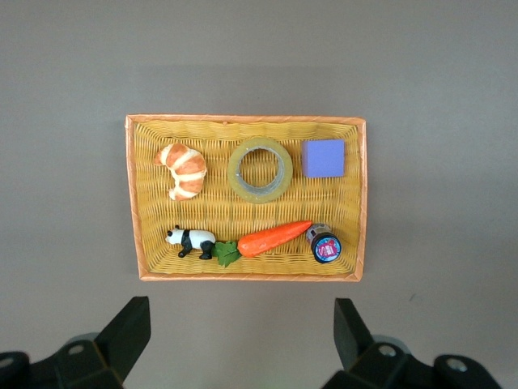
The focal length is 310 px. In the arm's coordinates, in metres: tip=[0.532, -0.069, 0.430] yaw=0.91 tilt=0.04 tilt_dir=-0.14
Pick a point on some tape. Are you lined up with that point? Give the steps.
Tape: pixel (257, 194)
Spot straight below the gripper: (251, 203)
Error right in the image: about 0.011 m
Error up in the image: about 0.021 m
Image right, in the arm's axes = (cos(yaw), sin(yaw)) = (cos(0.91), sin(0.91)) = (0.614, 0.790)
Image up, in the arm's axes = (-sin(yaw), cos(yaw)) = (-0.790, 0.614)
Move = error right * image right + error up * image up = 0.011 * (0.614, 0.790) + 0.021 * (-0.790, 0.614) = (-0.010, 0.022) m
Target = tip + move = (0.532, -0.069) + (-0.010, 0.022) = (0.522, -0.047) m
Distance to move = sqrt((-0.010)^2 + 0.022^2) = 0.024 m
Lined up (within 0.02 m)? 0.024 >= 0.02, so no
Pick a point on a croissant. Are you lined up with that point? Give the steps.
Croissant: pixel (186, 164)
Spot straight below the gripper: (251, 203)
Error right in the image: about -0.107 m
Error up in the image: about 0.076 m
Image right, in the arm's axes = (cos(yaw), sin(yaw)) = (cos(0.91), sin(0.91)) = (0.614, 0.790)
Image up, in the arm's axes = (-sin(yaw), cos(yaw)) = (-0.790, 0.614)
Move = error right * image right + error up * image up = -0.107 * (0.614, 0.790) + 0.076 * (-0.790, 0.614) = (-0.126, -0.038) m
Target = tip + move = (0.532, -0.069) + (-0.126, -0.038) = (0.406, -0.107) m
Distance to move = sqrt((-0.126)^2 + (-0.038)^2) = 0.132 m
Lined up (within 0.02 m)? 0.132 >= 0.02, so no
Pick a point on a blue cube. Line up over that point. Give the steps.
Blue cube: pixel (322, 156)
Spot straight below the gripper: (251, 203)
Error right in the image: about 0.118 m
Error up in the image: about 0.086 m
Image right, in the arm's axes = (cos(yaw), sin(yaw)) = (cos(0.91), sin(0.91)) = (0.614, 0.790)
Image up, in the arm's axes = (-sin(yaw), cos(yaw)) = (-0.790, 0.614)
Move = error right * image right + error up * image up = 0.118 * (0.614, 0.790) + 0.086 * (-0.790, 0.614) = (0.005, 0.146) m
Target = tip + move = (0.532, -0.069) + (0.005, 0.146) = (0.537, 0.077) m
Distance to move = sqrt(0.005^2 + 0.146^2) = 0.146 m
Lined up before moving (within 0.02 m)? 0.146 >= 0.02, so no
